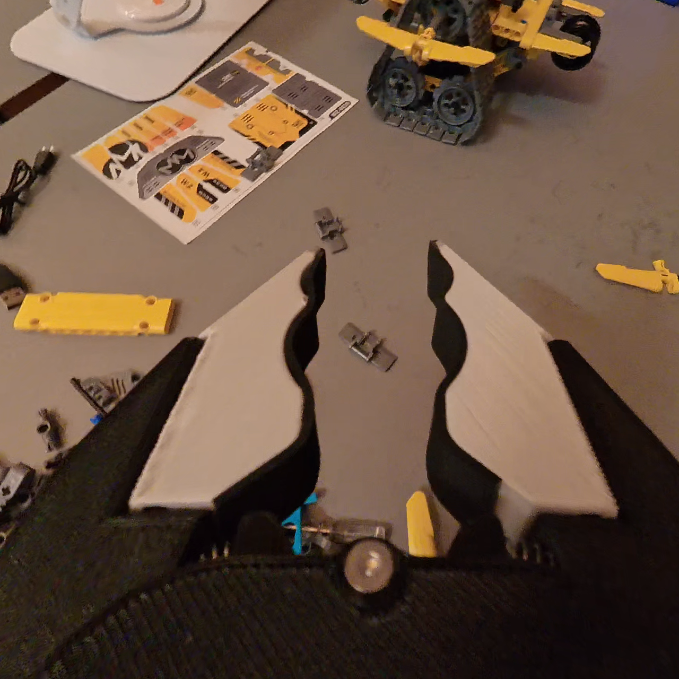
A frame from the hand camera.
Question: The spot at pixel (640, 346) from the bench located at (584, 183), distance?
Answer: about 14 cm

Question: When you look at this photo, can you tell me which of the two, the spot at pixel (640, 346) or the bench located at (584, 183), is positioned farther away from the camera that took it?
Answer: the bench located at (584, 183)

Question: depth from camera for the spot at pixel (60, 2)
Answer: about 34 cm

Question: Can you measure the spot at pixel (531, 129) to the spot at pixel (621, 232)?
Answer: about 12 cm

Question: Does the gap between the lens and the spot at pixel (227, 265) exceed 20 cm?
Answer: yes

